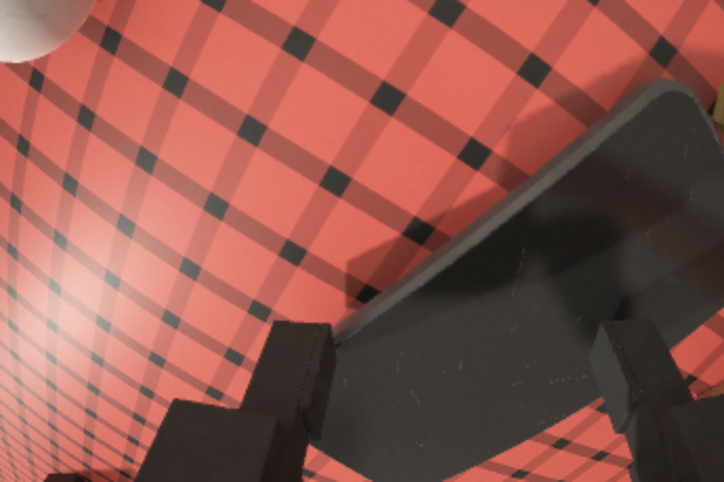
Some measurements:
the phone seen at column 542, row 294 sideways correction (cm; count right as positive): 1.7
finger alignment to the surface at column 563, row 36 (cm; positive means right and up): (1.9, 7.0)
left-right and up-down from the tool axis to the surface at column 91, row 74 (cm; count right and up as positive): (-9.5, 6.6)
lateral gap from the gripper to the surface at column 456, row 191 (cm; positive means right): -0.4
